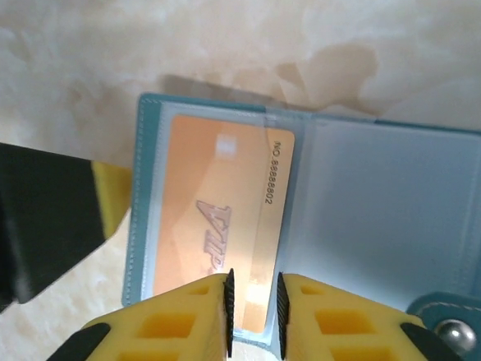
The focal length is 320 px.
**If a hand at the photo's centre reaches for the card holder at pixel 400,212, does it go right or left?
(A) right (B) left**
A

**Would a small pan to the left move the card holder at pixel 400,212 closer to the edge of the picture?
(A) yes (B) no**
A

